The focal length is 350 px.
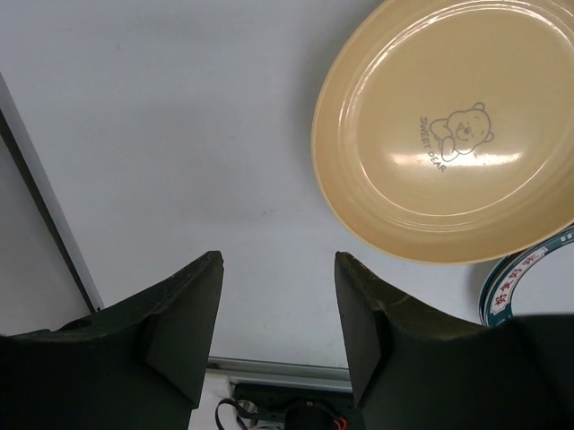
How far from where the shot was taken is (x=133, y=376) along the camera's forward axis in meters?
0.068

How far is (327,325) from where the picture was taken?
14.69 inches

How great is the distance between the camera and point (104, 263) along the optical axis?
0.368 metres

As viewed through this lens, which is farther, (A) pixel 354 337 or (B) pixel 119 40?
(B) pixel 119 40

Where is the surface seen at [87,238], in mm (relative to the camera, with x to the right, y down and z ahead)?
(-204, 19, 351)

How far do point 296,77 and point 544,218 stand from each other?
20.1 cm

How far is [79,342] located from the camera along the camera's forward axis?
5.1 centimetres

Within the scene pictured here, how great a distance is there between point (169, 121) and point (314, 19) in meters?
0.130

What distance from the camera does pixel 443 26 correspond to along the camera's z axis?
0.199 meters

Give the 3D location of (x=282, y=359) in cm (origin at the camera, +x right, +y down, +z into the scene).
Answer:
(-0.8, 16.6, 41.5)

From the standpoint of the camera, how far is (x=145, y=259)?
1.167ft

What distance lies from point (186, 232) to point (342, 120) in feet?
0.596

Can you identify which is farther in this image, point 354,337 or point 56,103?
point 56,103

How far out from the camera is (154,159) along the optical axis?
0.292m

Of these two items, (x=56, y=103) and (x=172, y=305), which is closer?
(x=172, y=305)

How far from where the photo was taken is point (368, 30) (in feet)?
0.625

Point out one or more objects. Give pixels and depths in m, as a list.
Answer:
- yellow plate (448, 134): 0.236 m
- bare table (180, 134): 0.277 m

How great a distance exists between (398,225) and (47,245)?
414 millimetres
